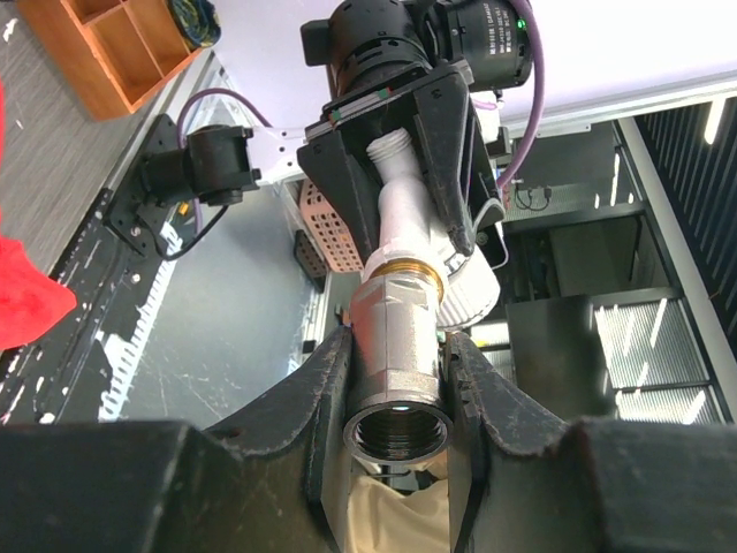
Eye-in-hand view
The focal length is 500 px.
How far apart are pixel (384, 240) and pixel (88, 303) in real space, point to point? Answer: 17.7 in
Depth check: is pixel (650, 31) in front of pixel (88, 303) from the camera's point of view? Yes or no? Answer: no
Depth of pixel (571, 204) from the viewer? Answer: 172.9 in
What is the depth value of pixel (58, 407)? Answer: 18.7 in
